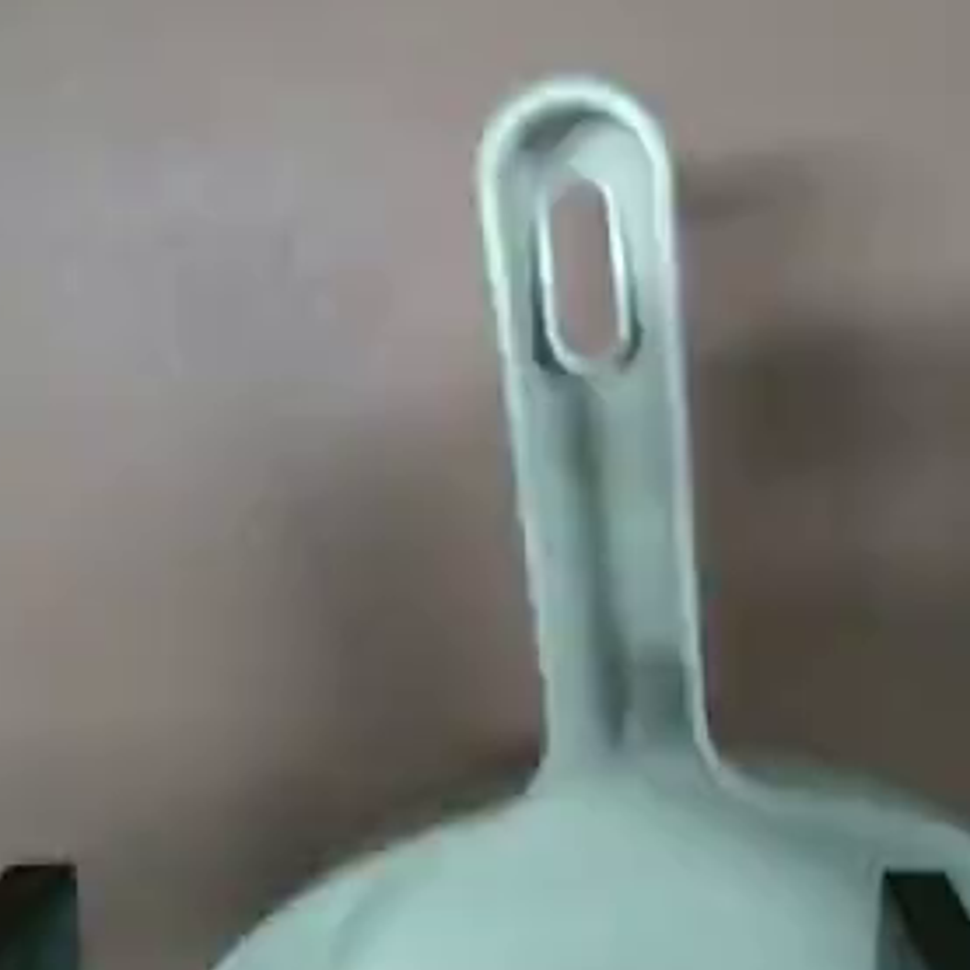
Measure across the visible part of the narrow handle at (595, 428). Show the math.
Physical size ≈ 14.8 cm
Edge pixels: (566, 80), (623, 750)
Size in the image = sqrt((623 - 566)^2 + (750 - 80)^2) = 672 px
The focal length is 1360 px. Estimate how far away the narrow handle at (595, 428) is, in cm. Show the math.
Distance = focal length * physical size / size in the image = 1360 * 14.8 / 672 = 30.0 cm
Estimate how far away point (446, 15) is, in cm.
30.0
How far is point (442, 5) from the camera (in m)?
0.300
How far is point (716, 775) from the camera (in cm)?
28.6
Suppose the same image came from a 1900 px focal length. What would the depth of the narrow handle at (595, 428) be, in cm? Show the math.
Distance = focal length * physical size / size in the image = 1900 * 14.8 / 672 = 41.8 cm
